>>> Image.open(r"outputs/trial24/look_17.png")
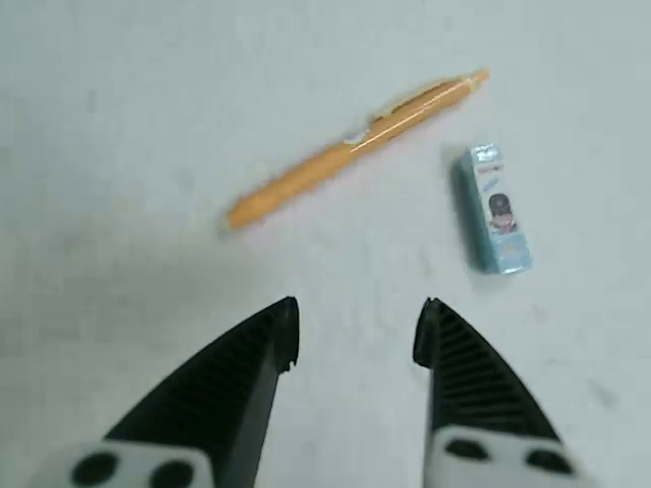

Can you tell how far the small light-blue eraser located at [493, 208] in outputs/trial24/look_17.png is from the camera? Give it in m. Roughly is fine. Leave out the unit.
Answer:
0.21
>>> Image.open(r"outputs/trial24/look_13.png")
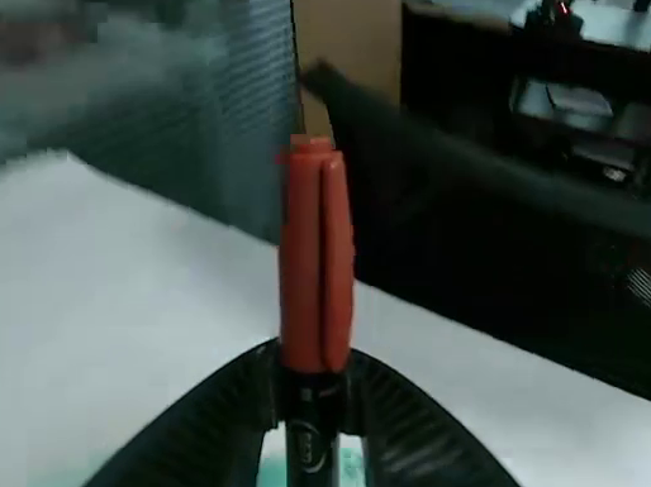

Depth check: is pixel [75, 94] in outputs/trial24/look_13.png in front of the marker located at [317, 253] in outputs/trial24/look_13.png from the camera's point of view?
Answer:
no
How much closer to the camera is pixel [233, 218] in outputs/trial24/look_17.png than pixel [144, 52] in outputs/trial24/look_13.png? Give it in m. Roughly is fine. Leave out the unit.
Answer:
0.72
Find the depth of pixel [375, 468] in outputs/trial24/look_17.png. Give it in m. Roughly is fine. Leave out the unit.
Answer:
0.22
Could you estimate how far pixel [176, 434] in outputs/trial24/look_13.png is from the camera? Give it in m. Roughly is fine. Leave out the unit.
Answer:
0.10
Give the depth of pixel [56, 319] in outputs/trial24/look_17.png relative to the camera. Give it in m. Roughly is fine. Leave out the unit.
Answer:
0.22
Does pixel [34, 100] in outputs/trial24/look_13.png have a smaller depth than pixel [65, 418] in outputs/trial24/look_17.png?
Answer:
no
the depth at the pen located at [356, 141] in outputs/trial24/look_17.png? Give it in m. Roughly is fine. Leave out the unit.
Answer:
0.23
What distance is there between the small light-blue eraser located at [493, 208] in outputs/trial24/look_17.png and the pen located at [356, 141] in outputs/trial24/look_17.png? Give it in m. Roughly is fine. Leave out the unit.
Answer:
0.07
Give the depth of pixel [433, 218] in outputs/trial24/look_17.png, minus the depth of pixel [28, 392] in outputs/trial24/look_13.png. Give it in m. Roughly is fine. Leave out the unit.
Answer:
-0.26
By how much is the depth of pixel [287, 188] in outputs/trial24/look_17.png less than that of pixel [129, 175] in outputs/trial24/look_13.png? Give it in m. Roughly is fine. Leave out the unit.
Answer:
0.75
